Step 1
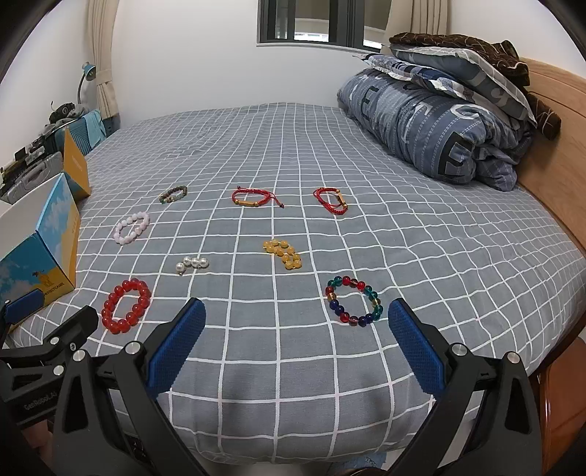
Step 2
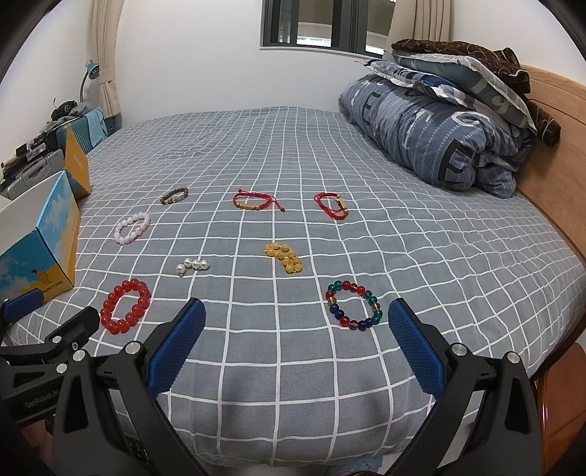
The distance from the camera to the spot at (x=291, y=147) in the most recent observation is 74cm.
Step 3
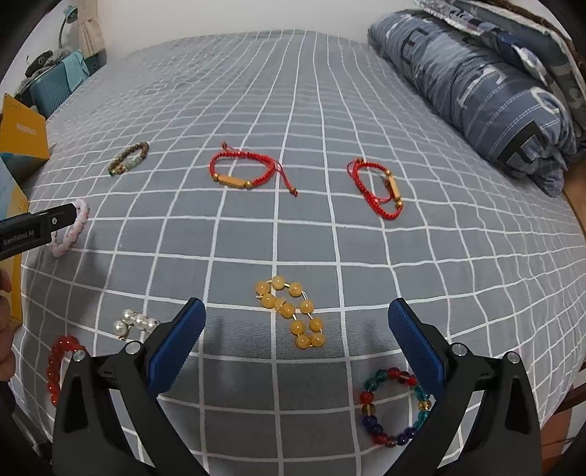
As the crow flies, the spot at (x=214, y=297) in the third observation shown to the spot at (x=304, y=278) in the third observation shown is 7cm.
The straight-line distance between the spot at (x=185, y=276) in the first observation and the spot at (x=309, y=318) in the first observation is 16cm.
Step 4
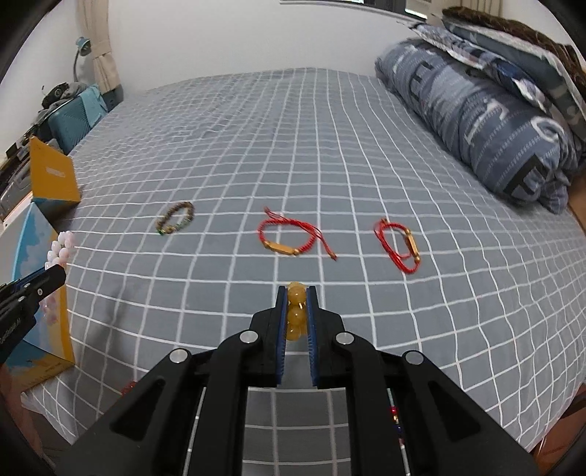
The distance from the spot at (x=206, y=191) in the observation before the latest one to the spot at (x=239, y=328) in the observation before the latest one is 13cm.
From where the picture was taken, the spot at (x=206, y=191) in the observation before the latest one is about 20cm away.
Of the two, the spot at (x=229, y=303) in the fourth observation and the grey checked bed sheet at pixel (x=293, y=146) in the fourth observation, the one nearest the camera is the spot at (x=229, y=303) in the fourth observation.
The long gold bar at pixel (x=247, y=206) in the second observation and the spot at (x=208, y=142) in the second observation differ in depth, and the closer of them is the long gold bar at pixel (x=247, y=206) in the second observation.
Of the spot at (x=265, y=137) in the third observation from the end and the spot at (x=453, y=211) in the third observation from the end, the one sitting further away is the spot at (x=265, y=137) in the third observation from the end.
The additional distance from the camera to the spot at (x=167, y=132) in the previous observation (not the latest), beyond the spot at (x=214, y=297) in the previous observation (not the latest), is 12cm.
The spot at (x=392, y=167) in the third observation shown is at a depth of 25cm.
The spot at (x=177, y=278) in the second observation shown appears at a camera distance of 24cm.
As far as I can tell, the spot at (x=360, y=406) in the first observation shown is 14cm from the camera.
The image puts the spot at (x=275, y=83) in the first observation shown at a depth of 103cm.
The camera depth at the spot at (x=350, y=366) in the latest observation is 7cm.
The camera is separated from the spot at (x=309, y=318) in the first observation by 22cm.
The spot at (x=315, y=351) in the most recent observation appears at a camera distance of 8cm.
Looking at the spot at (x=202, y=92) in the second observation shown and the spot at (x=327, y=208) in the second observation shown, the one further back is the spot at (x=202, y=92) in the second observation shown.
